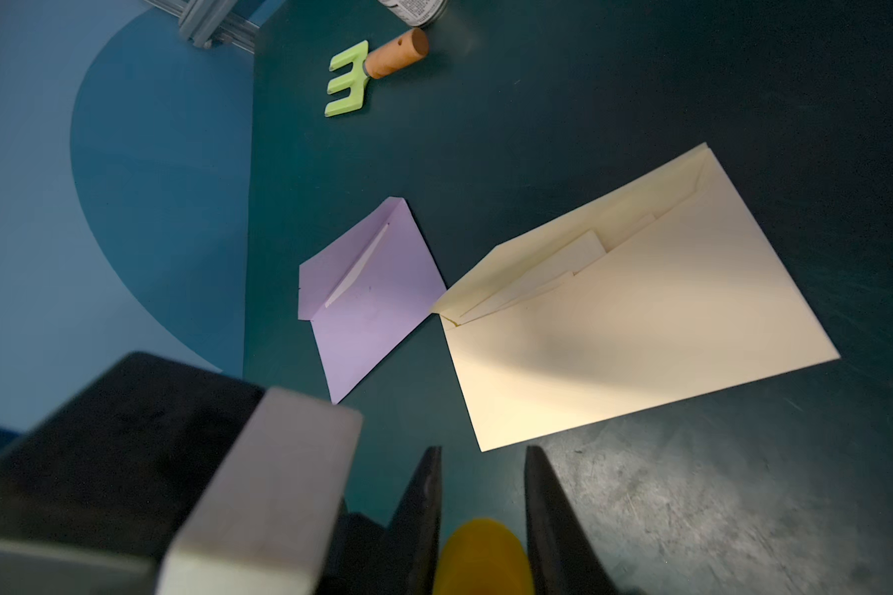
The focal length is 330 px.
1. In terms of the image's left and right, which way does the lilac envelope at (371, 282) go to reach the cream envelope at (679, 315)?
Right.
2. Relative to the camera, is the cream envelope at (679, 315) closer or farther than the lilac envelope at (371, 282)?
Closer.
